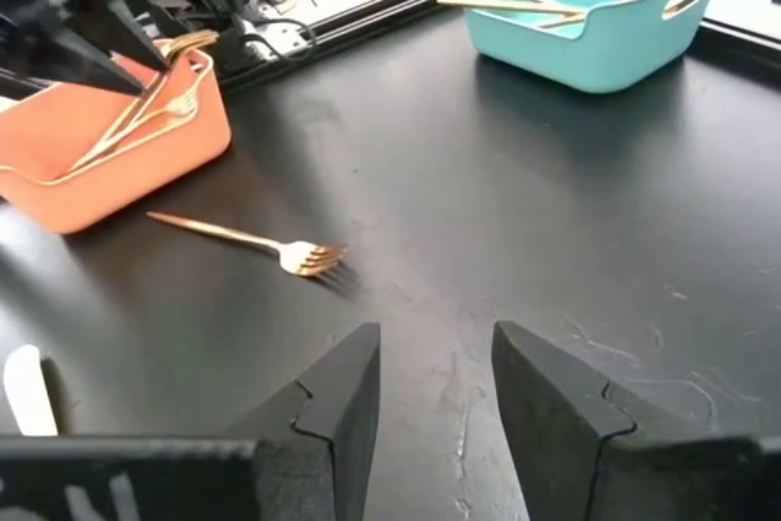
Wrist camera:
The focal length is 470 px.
Prompt: is it lined up with the gold fork @ (308, 259) within 4 centimeters or not
Reply YES or NO.
Response: NO

Prompt: gripper pushed 10 centimeters where it points... still short of the gold fork @ (308, 259)? Reply YES or NO.
Response: YES

Prompt: Horizontal alignment with the teal bin @ (602, 52) requires moving which way, left or right?
Response: right

Prompt: How far forward is the teal bin @ (602, 52), measured from the fingertips along where the gripper points? Answer in cm.
Response: 29.8 centimeters

Prompt: vertical offset, wrist-cam image, gripper line to the teal bin @ (602, 52)
Answer in cm.
Response: up 8.1 centimeters

